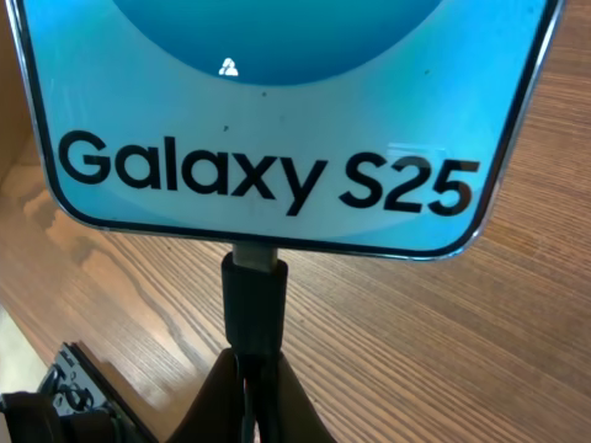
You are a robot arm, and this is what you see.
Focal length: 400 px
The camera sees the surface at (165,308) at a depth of 47.1 cm.
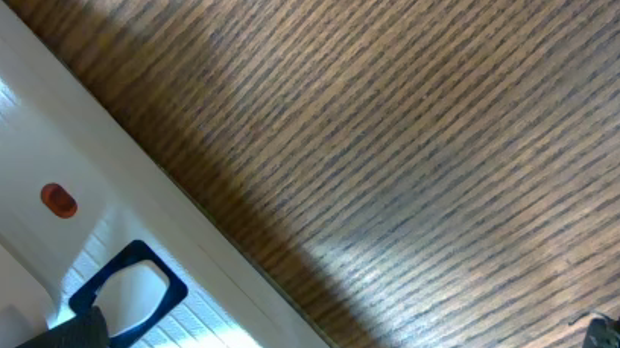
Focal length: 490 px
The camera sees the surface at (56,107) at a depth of 10.1 cm.
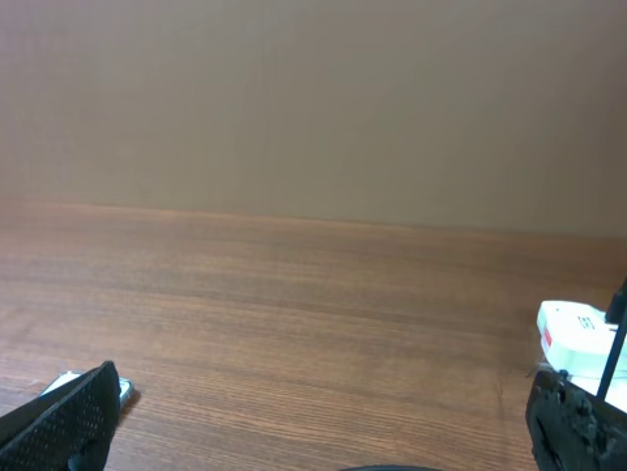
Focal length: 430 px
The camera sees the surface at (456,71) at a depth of 52.3 cm.
